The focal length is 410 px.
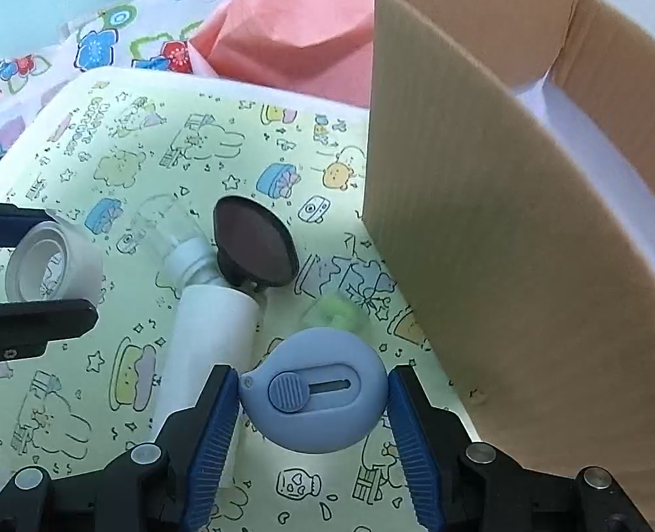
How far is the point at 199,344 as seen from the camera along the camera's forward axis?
0.201 m

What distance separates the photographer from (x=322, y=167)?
288 mm

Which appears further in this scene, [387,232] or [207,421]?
[387,232]

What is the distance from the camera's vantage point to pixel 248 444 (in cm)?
20.3

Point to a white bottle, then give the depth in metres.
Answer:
[209, 344], 0.202 metres

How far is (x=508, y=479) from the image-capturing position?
0.066 meters

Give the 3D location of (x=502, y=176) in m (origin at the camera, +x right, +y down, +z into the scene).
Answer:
(0.055, -0.028, 0.116)

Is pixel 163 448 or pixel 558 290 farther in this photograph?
pixel 558 290

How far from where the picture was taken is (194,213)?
0.868ft

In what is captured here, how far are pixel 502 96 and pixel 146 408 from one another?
210 millimetres

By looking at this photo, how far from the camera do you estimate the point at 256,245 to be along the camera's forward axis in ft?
0.764

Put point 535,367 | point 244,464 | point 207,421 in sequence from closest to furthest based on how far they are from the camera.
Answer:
point 207,421 < point 535,367 < point 244,464

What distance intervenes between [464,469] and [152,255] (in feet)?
0.757

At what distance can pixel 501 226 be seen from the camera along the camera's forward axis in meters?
0.127

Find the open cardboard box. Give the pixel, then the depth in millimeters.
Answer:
[544,245], 111 millimeters

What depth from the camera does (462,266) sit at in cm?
16.3

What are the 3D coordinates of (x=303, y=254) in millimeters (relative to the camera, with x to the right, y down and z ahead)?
(-15, -7, 255)

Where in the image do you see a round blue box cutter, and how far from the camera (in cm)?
[313, 403], 10.9 cm

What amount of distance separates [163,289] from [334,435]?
16.9cm

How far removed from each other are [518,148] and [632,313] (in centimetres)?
5.6
